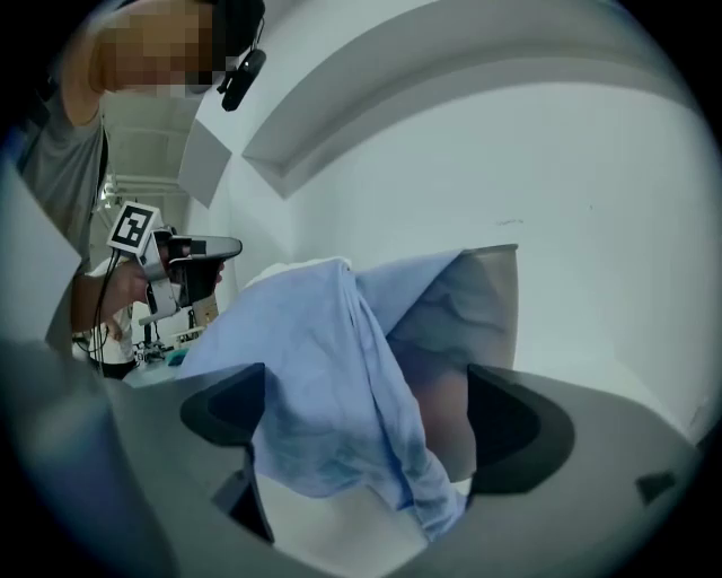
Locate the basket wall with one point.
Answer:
(492, 295)

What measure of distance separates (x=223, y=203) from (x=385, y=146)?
0.517m

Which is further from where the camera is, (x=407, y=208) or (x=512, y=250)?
(x=407, y=208)

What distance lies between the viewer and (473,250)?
0.874 ft

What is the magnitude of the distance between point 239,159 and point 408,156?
0.526 meters

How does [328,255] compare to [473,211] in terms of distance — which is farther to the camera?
[328,255]

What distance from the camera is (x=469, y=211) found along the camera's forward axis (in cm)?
26.1

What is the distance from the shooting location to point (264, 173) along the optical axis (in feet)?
1.589

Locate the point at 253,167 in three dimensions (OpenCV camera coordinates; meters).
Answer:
(-0.360, -0.402, 0.450)

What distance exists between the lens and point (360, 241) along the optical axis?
0.396 metres

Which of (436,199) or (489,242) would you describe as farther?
(436,199)

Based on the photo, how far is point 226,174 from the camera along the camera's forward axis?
1.390 feet

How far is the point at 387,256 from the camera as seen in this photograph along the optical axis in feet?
1.191

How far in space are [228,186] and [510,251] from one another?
730 mm

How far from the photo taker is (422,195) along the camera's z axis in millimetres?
302

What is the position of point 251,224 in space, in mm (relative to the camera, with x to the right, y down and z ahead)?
(-327, -188, 445)

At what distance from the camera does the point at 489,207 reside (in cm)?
24.0

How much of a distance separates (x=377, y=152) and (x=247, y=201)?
401mm

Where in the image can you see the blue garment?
(316, 371)
